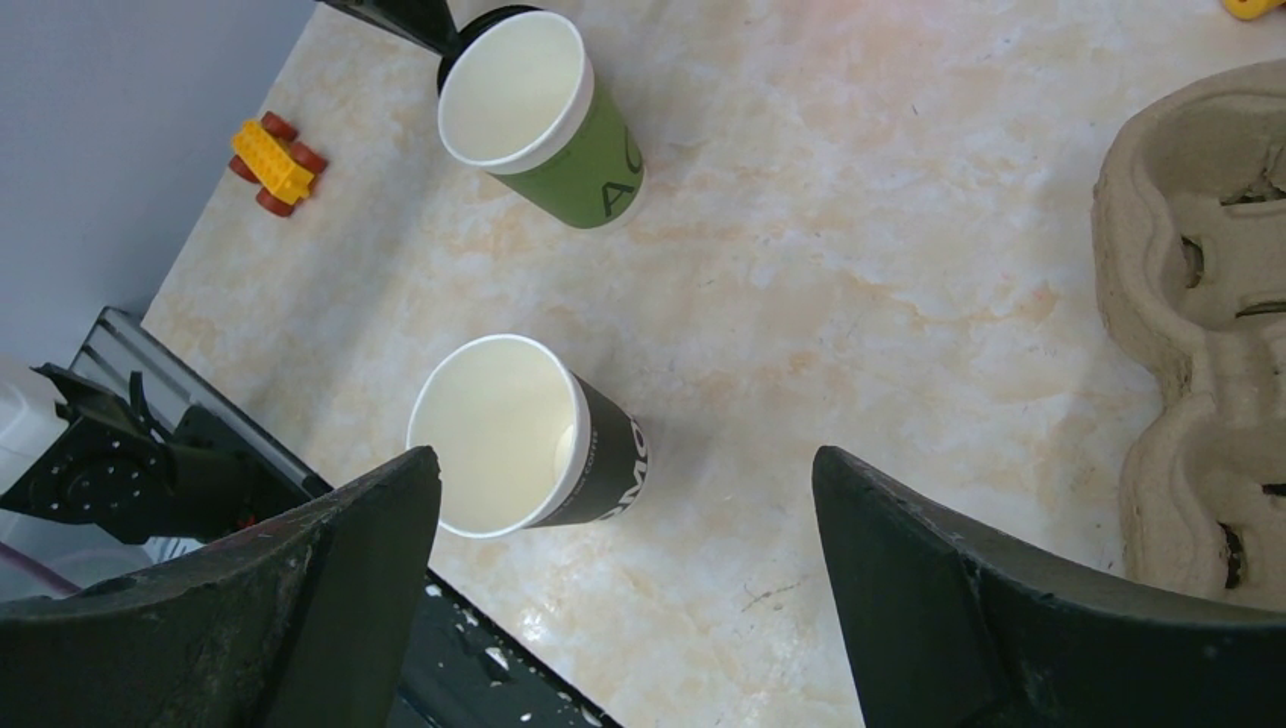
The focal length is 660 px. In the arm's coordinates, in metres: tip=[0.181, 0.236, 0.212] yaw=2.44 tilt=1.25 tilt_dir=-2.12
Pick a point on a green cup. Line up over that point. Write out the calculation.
Green cup: pixel (507, 106)
Spot straight below the gripper: (801, 536)
Gap right in the picture ~ -0.120 m
Gap up in the picture ~ 0.223 m
Picture right, in the arm's axes = (cos(yaw), sin(yaw)) = (cos(2.44), sin(2.44)) = (-0.764, 0.645)
Picture up, in the arm's axes = (-sin(yaw), cos(yaw)) = (-0.645, -0.764)
Move = gap right * picture right + gap up * picture up = -0.120 * (-0.764, 0.645) + 0.223 * (-0.645, -0.764) = (-0.052, -0.248) m
New position = tip + move = (0.181, 0.236) + (-0.052, -0.248) = (0.129, -0.012) m
Length of the move = sqrt((-0.052)**2 + (-0.248)**2) = 0.253 m
Lined up to begin with (within 0.02 m)? 0.253 >= 0.02, so no
